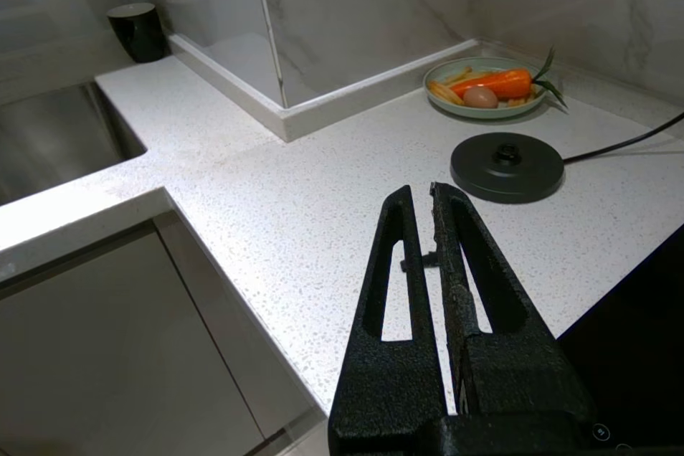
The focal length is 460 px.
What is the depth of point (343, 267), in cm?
47.9
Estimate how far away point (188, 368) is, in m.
0.820
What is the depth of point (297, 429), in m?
1.156
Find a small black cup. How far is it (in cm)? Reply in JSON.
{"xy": [131, 17], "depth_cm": 89.5}
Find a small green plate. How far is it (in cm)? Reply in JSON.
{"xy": [482, 64], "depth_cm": 81.6}
